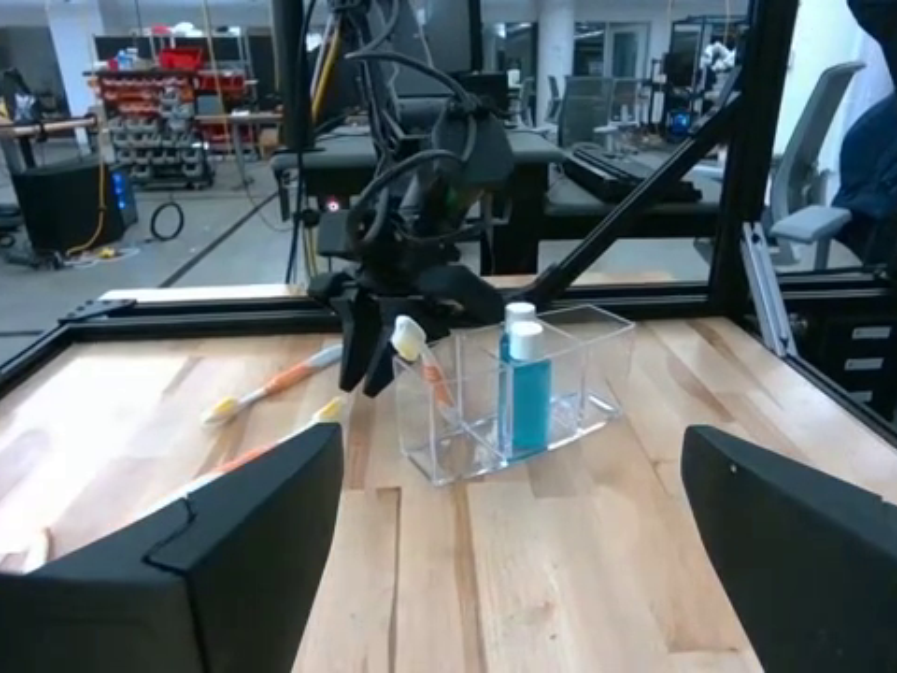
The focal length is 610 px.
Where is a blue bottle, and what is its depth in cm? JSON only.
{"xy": [526, 333], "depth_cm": 40.7}
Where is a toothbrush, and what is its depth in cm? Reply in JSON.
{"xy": [215, 419], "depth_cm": 48.8}
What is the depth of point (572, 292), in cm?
69.8
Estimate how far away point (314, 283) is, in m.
0.537
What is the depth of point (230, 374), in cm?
56.4
